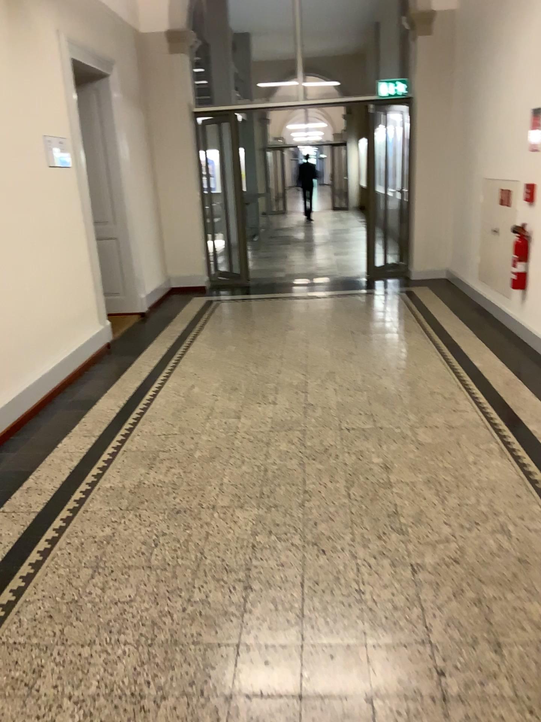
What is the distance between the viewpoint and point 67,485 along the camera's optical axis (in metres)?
2.96

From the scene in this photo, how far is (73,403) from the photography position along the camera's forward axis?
4.07m

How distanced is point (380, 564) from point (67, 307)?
3235 millimetres

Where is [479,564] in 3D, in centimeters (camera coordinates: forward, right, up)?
(223, 77, -76)

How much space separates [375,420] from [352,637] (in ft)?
5.66

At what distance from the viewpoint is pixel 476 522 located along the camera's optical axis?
2.48 m

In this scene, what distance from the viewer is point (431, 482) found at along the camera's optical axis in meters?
2.81

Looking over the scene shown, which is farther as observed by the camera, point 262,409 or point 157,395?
point 157,395

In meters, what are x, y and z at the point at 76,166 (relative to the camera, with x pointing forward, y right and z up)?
(4.81, -1.56, 1.53)

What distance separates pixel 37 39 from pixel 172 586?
390 cm

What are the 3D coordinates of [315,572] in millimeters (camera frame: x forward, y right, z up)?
(2234, 163, -791)

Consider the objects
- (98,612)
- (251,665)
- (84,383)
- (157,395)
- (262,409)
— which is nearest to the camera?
(251,665)

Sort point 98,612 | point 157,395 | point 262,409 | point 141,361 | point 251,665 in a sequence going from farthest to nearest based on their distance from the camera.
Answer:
point 141,361, point 157,395, point 262,409, point 98,612, point 251,665

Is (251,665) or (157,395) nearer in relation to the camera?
(251,665)

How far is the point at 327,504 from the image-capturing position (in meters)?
2.68

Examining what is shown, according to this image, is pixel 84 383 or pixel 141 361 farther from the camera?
pixel 141 361

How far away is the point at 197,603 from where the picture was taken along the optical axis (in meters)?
2.10

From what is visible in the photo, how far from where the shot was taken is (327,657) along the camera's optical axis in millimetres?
1851

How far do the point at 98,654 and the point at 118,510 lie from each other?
864 mm

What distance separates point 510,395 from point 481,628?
6.80 feet

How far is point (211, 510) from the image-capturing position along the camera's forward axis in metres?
2.68

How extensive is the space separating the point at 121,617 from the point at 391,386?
2.46 meters

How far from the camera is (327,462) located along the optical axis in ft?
10.0
